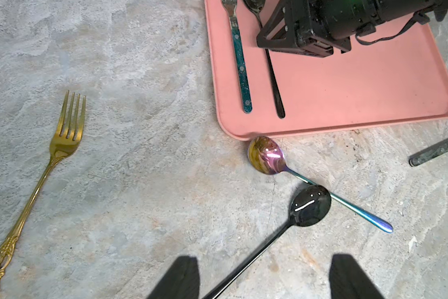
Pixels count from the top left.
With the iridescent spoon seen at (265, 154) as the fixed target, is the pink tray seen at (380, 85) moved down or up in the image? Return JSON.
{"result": "down"}

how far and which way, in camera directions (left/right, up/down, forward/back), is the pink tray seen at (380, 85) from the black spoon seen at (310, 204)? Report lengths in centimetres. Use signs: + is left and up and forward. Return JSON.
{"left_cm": -12.4, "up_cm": 13.9, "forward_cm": 10.0}

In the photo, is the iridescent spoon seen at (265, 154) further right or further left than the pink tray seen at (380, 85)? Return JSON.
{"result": "left"}

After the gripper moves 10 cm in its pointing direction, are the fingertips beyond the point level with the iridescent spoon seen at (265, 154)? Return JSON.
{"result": false}

